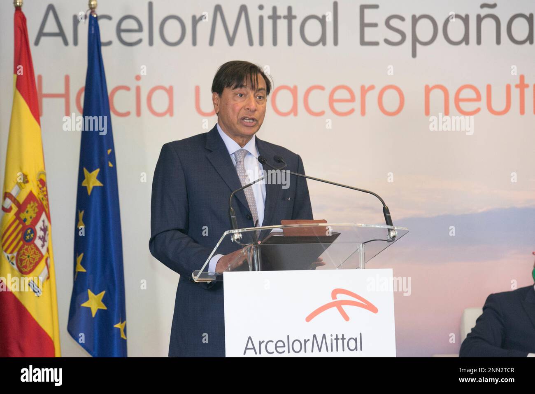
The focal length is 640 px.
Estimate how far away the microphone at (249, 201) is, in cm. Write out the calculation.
Edges: (243, 165), (239, 243)
Actual size parallel to the image plane ≈ 27.7 cm
Size in the image = √((243 − 239)² + (243 − 165)²) = 78 px
Distance from the camera = focal length × actual size ÷ size in the image = 640 × 27.7 ÷ 78 = 227.3 cm
